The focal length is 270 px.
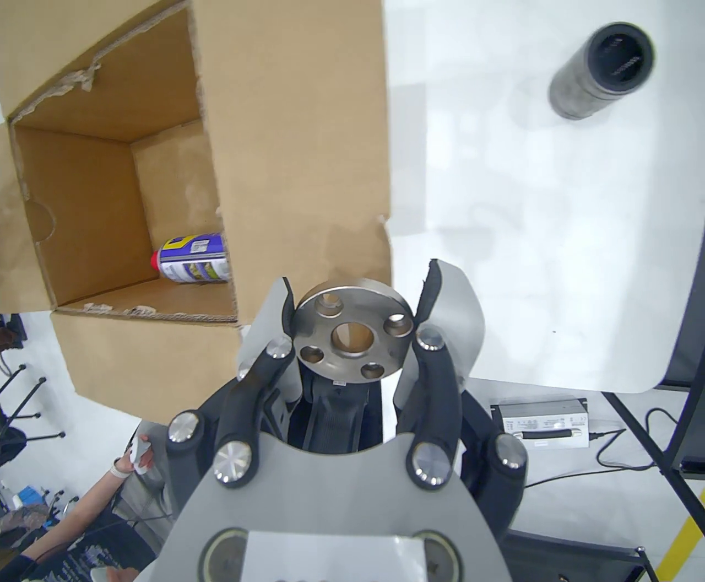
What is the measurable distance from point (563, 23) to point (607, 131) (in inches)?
4.29

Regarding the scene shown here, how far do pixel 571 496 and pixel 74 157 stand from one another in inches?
64.24

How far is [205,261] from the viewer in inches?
12.52

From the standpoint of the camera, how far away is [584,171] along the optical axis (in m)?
0.238

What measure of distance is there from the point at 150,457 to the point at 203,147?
33.42 inches

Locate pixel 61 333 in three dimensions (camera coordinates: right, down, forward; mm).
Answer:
(-347, 65, 303)

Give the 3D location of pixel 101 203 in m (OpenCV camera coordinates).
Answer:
(-0.339, -0.110, 0.352)

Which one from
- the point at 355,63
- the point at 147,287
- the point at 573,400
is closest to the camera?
the point at 355,63

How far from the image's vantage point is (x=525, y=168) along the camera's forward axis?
254 millimetres

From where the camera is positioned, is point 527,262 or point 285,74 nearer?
point 285,74

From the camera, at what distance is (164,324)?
23.5cm

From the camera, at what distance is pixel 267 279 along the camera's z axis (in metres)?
0.193

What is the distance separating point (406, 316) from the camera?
10.5cm

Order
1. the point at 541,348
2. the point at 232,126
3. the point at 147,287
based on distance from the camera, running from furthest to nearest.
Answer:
1. the point at 147,287
2. the point at 541,348
3. the point at 232,126

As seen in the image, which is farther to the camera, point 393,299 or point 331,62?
point 331,62

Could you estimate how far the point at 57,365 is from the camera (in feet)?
5.994

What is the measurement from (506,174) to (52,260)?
1.770 ft

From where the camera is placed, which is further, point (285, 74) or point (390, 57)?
point (390, 57)

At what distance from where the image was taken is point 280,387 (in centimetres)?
8.7

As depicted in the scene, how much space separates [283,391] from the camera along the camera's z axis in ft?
0.294

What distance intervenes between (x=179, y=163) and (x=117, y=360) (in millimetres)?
272

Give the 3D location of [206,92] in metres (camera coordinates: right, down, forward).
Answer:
(-0.093, -0.128, 0.171)

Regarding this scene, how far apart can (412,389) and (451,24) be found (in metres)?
0.342
